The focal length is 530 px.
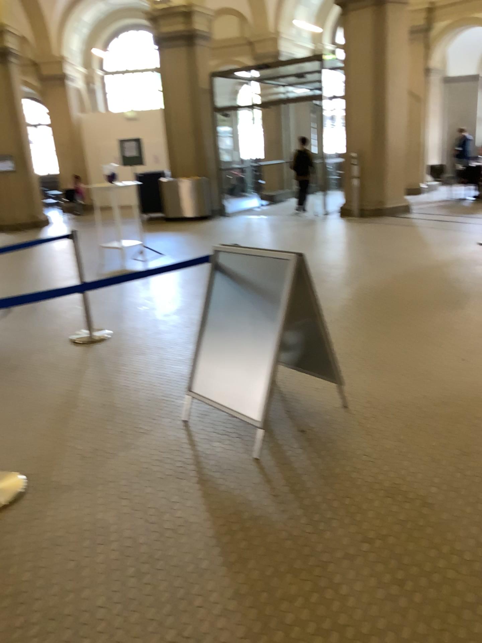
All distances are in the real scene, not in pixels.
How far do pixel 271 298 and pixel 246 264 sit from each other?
28cm

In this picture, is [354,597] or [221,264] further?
[221,264]

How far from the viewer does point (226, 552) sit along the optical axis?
6.86ft

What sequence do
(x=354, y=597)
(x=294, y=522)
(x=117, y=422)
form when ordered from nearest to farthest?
1. (x=354, y=597)
2. (x=294, y=522)
3. (x=117, y=422)

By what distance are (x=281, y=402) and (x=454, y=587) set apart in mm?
1586

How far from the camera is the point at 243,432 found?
297 cm

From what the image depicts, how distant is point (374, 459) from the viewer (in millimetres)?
2631

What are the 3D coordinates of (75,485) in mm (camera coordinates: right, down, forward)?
(-812, 804, 2604)

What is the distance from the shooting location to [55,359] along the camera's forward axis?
4.29 m

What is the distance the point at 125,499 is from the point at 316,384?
149 cm

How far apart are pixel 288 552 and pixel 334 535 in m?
0.21

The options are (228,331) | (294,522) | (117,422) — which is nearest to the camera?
(294,522)

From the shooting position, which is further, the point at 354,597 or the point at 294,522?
the point at 294,522

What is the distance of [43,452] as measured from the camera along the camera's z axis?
293 cm

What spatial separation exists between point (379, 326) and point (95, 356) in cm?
234

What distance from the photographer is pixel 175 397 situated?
3.48m

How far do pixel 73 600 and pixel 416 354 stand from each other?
2.81m

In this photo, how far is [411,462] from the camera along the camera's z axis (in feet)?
8.47

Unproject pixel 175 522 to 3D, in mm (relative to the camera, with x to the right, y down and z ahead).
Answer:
(-283, 865, 2281)

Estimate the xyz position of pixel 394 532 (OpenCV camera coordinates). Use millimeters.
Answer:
(608, 850, 2135)

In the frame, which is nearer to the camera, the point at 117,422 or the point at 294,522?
the point at 294,522

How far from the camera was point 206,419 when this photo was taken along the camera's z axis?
314 centimetres

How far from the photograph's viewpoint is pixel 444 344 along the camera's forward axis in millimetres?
4000
